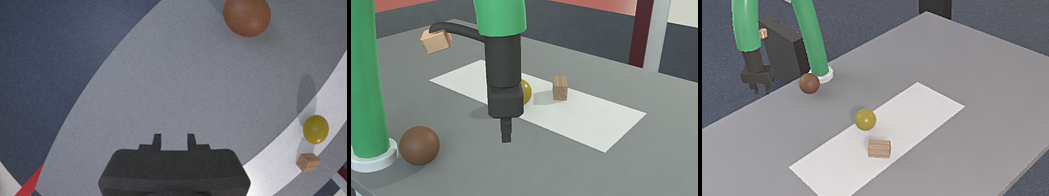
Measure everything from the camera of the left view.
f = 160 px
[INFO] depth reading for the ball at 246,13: 16.2cm.
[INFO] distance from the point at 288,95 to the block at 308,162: 19.2cm.
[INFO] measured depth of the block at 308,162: 26.2cm.
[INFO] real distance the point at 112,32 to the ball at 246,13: 119.5cm.
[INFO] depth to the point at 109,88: 26.7cm.
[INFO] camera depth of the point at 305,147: 29.1cm.
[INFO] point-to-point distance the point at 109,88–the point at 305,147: 48.2cm.
